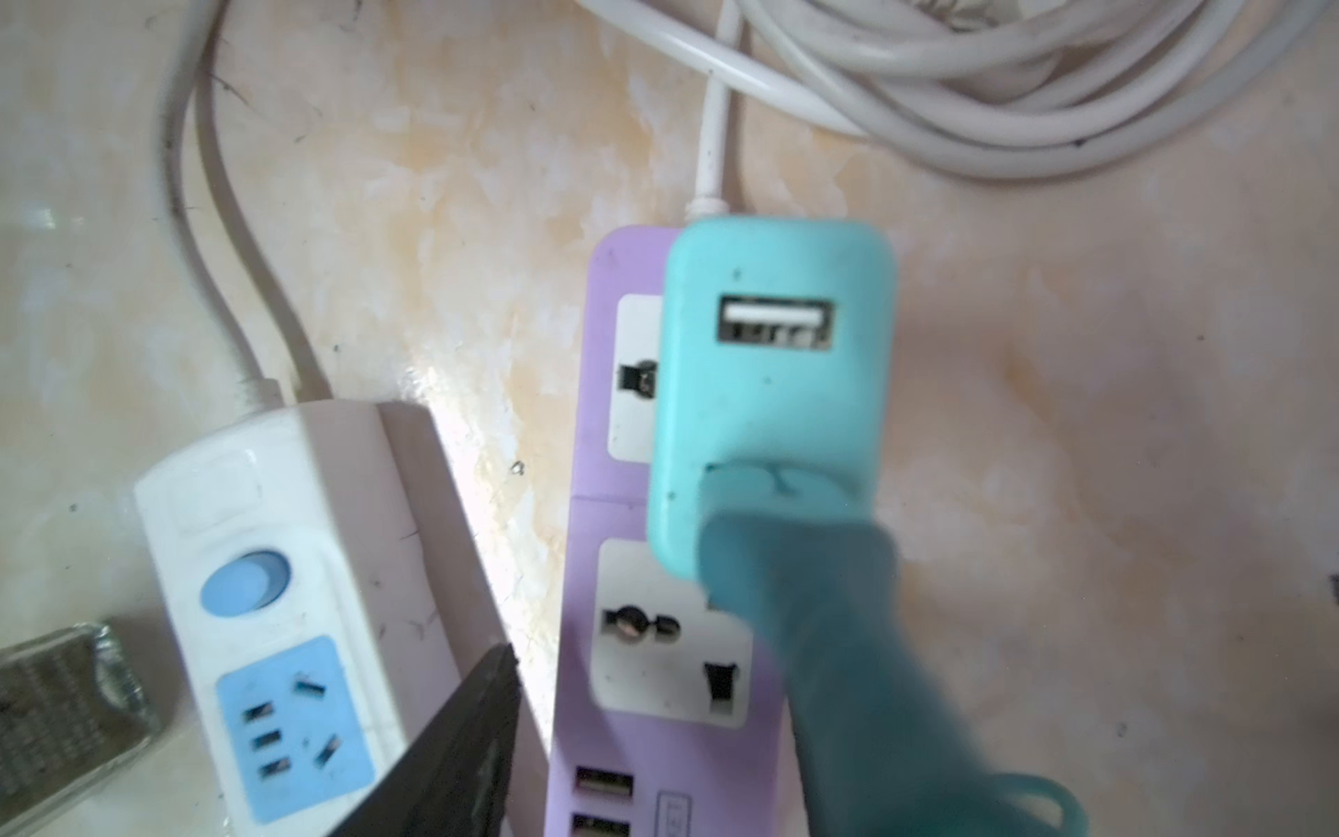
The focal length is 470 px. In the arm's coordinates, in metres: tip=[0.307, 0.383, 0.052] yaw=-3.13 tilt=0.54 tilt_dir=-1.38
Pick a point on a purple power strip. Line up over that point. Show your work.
Purple power strip: at (629, 762)
Where the gripper would land: (648, 651)
Error right in the picture ~ -0.004 m
Error up in the picture ~ -0.022 m
Picture right, in the arm's axes = (cos(yaw), sin(yaw)) = (cos(-3.13), sin(-3.13)) = (-1.000, -0.012)
Picture up, in the arm's axes = (-sin(yaw), cos(yaw)) = (0.012, -1.000)
Move = error right * picture right + error up * picture up = -0.004 * (-1.000, -0.012) + (-0.022) * (0.012, -1.000) = (0.004, 0.022) m
Target = tip + move = (0.307, 0.383) + (0.004, 0.022) = (0.311, 0.405) m
Distance to move = sqrt(0.004**2 + 0.022**2) = 0.022 m
Lined up before moving (within 0.02 m)? 0.022 >= 0.02, so no
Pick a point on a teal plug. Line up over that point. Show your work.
Teal plug: at (775, 378)
Where the gripper would land: (648, 651)
Error right in the picture ~ 0.020 m
Error up in the picture ~ 0.050 m
Picture right, in the arm's axes = (cos(yaw), sin(yaw)) = (cos(-3.13), sin(-3.13)) = (-1.000, -0.012)
Picture up, in the arm's axes = (-sin(yaw), cos(yaw)) = (0.012, -1.000)
Move = error right * picture right + error up * picture up = 0.020 * (-1.000, -0.012) + 0.050 * (0.012, -1.000) = (-0.019, -0.050) m
Target = tip + move = (0.307, 0.383) + (-0.019, -0.050) = (0.288, 0.333) m
Distance to move = sqrt((-0.019)**2 + (-0.050)**2) = 0.053 m
Lined up before moving (within 0.02 m)? 0.053 >= 0.02, so no
